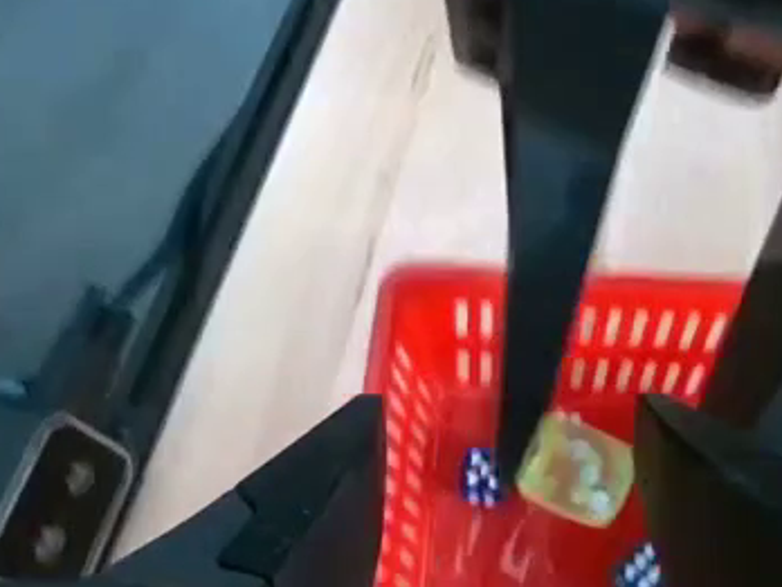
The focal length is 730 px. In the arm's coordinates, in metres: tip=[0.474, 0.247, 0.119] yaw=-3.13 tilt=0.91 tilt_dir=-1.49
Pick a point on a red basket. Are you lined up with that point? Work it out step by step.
Red basket: pixel (493, 576)
Spot straight below the gripper: (526, 573)
Offset right in the image ≈ -0.010 m
Offset up in the image ≈ -0.001 m
Image right, in the arm's axes = (cos(yaw), sin(yaw)) = (cos(-3.13), sin(-3.13)) = (-1.000, -0.012)
Image up, in the arm's axes = (-sin(yaw), cos(yaw)) = (0.012, -1.000)
Move = offset right × image right + offset up × image up = -0.010 × (-1.000, -0.012) + (-0.001) × (0.012, -1.000) = (0.010, 0.001) m
New position = tip + move = (0.474, 0.247) + (0.010, 0.001) = (0.484, 0.248) m
Length of the move = √(0.010² + 0.001²) = 0.010 m
Lined up (within 0.02 m)? 0.010 < 0.02, so yes
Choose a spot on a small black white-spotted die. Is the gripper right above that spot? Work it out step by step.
Small black white-spotted die: pixel (477, 464)
Spot straight below the gripper: (526, 573)
Offset right in the image ≈ -0.013 m
Offset up in the image ≈ 0.028 m
Image right, in the arm's axes = (cos(yaw), sin(yaw)) = (cos(-3.13), sin(-3.13)) = (-1.000, -0.012)
Image up, in the arm's axes = (-sin(yaw), cos(yaw)) = (0.012, -1.000)
Move = offset right × image right + offset up × image up = -0.013 × (-1.000, -0.012) + 0.028 × (0.012, -1.000) = (0.013, -0.028) m
New position = tip + move = (0.474, 0.247) + (0.013, -0.028) = (0.487, 0.219) m
Length of the move = √(0.013² + (-0.028)²) = 0.031 m
Lined up (within 0.02 m)? 0.031 ≥ 0.02, so no
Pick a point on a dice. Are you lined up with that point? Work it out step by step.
Dice: pixel (639, 572)
Spot straight below the gripper: (526, 573)
Offset right in the image ≈ 0.031 m
Offset up in the image ≈ -0.002 m
Image right, in the arm's axes = (cos(yaw), sin(yaw)) = (cos(-3.13), sin(-3.13)) = (-1.000, -0.012)
Image up, in the arm's axes = (-sin(yaw), cos(yaw)) = (0.012, -1.000)
Move = offset right × image right + offset up × image up = 0.031 × (-1.000, -0.012) + (-0.002) × (0.012, -1.000) = (-0.031, 0.002) m
New position = tip + move = (0.474, 0.247) + (-0.031, 0.002) = (0.443, 0.249) m
Length of the move = √((-0.031)² + 0.002²) = 0.031 m
Lined up (within 0.02 m)? 0.031 ≥ 0.02, so no
